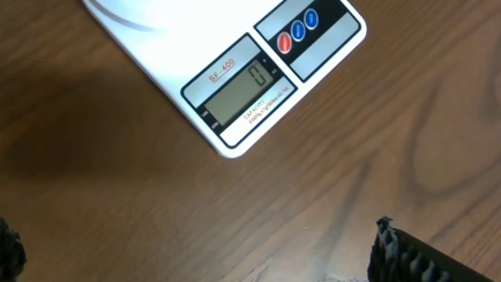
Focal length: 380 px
After going 100 millimetres forward, am I still short of the scale at (236, 44)? Answer yes or no.
Answer:
yes
Would the hand remain short of the display at (254, 80) following a 300 millimetres forward move along its axis? Answer yes or no.
Answer:
no
sideways offset the display at (254, 80) vs gripper
In mm, please. Leave out the unit. Use signs: + is right.
Answer:
40
Are the gripper and the scale at (236, 44) aligned to within 11 millimetres? Answer yes or no.
Answer:
no
